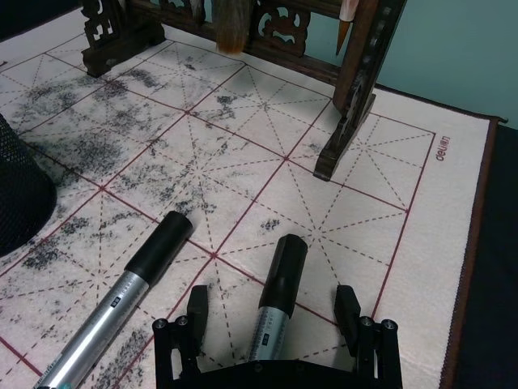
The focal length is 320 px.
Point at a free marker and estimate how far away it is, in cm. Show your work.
Position in the image: (133, 296)
Edge pixels: (104, 296), (130, 316)
Apparent size = √((130 - 104)² + (316 - 296)²) = 33 px
Physical size ≈ 1.7 cm
Depth = focal length × physical size / apparent size = 320 × 1.7 / 33 = 16.5 cm
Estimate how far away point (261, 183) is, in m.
0.240
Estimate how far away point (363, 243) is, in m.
0.211
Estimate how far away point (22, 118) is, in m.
0.275
